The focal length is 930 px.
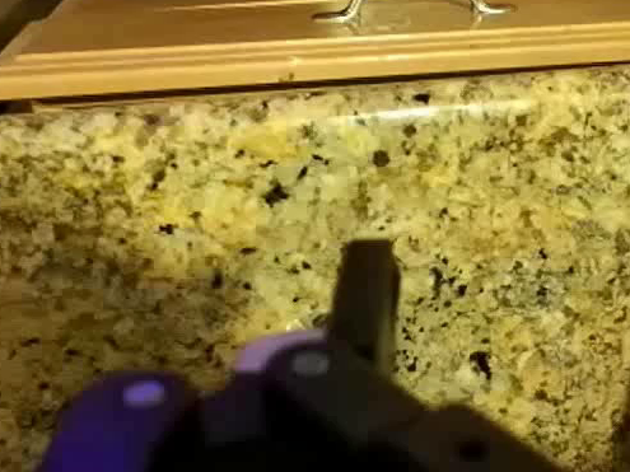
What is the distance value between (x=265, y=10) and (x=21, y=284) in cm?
25.5

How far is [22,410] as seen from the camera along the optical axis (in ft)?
1.893

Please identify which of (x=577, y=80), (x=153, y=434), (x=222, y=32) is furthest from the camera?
(x=222, y=32)

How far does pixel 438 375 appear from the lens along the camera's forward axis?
0.576 meters

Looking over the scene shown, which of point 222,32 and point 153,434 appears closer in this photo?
point 153,434

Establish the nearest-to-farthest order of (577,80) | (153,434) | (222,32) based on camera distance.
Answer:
1. (153,434)
2. (577,80)
3. (222,32)

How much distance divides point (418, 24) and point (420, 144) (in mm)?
118

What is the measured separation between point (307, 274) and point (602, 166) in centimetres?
18.3

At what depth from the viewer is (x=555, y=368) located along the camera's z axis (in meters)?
0.577

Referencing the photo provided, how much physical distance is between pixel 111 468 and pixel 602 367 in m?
0.516

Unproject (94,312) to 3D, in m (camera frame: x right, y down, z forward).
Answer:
(-0.120, 0.042, 0.553)

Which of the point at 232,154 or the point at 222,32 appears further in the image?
the point at 222,32

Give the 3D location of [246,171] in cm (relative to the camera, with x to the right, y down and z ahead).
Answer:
(-3.6, -3.6, 52.2)

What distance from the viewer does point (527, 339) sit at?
0.569 m

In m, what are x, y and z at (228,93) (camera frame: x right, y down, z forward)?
(-0.050, -0.085, 0.569)

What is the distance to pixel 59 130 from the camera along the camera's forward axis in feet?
1.698

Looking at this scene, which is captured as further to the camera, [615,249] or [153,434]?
[615,249]

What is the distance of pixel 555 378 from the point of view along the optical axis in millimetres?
579

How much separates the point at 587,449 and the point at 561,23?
0.919 feet

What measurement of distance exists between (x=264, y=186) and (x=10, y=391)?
18.8cm

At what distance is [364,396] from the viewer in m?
0.110

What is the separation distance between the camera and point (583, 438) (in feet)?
1.958

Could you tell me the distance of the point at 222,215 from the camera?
53.3 centimetres
